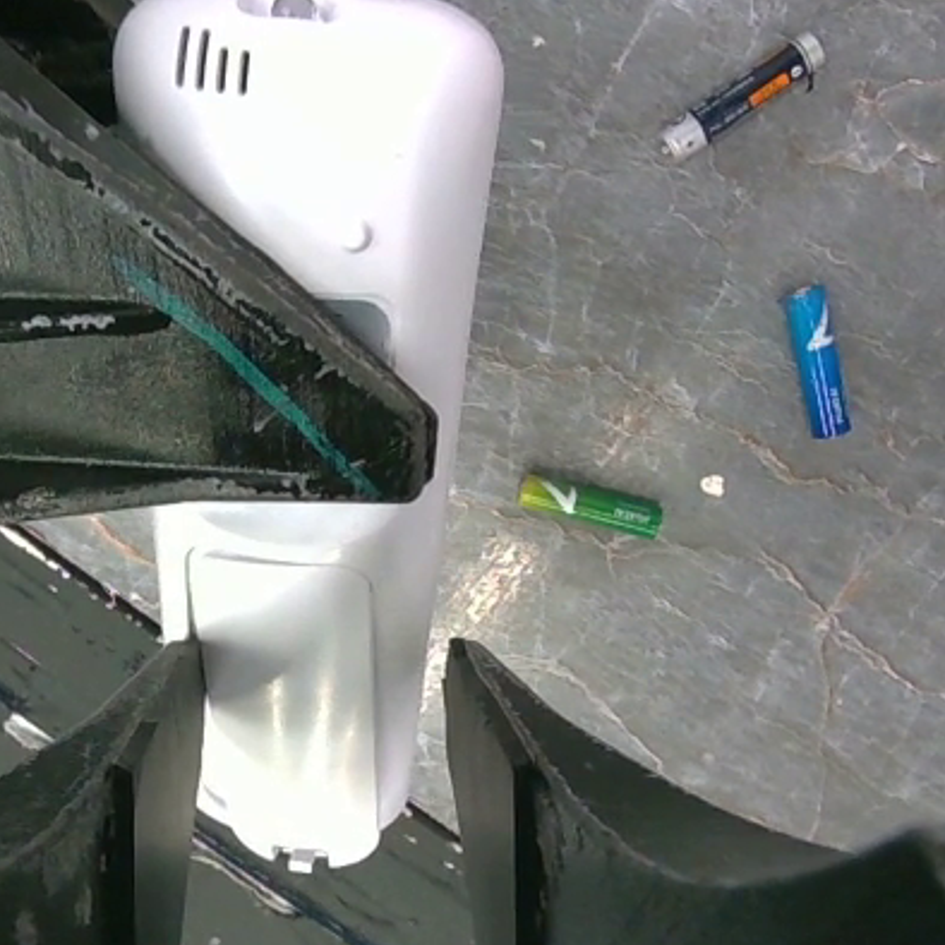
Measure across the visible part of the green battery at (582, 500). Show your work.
Actual size ≈ 4.2 cm
Edges: (522, 486), (661, 520)
Apparent size = √((661 - 522)² + (520 - 486)²) = 143 px
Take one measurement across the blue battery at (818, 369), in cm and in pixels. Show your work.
Actual size ≈ 4.2 cm
Edges: (802, 289), (833, 437)
Apparent size = √((833 - 802)² + (437 - 289)²) = 151 px
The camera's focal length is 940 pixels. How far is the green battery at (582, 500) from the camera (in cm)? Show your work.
Distance = focal length · actual size / apparent size = 940 · 4.2 / 143 = 27.6 cm
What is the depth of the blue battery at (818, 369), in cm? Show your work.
Distance = focal length · actual size / apparent size = 940 · 4.2 / 151 = 26.1 cm
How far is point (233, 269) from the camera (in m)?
0.10
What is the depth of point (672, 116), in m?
0.25
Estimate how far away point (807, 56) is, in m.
0.24
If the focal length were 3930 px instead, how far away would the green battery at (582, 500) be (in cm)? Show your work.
Distance = focal length · actual size / apparent size = 3930 · 4.2 / 143 = 115.4 cm
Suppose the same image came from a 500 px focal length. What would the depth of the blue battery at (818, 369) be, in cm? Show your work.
Distance = focal length · actual size / apparent size = 500 · 4.2 / 151 = 13.9 cm
